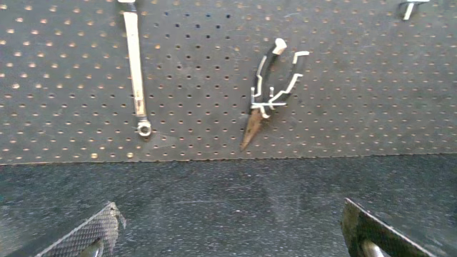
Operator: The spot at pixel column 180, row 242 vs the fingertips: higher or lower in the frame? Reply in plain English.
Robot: The spot at pixel column 180, row 242 is lower in the frame.
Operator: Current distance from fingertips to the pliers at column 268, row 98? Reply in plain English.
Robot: The gap between the jaw tips and the pliers at column 268, row 98 is about 10.3 in.
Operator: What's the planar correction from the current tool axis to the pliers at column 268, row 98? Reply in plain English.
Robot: Aligning the claw with the pliers at column 268, row 98 in the gripper's frame takes 1.9 in right and 1.5 in down.
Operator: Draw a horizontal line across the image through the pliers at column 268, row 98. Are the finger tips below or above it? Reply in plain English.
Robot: The finger tips appear below the pliers at column 268, row 98 in the image.
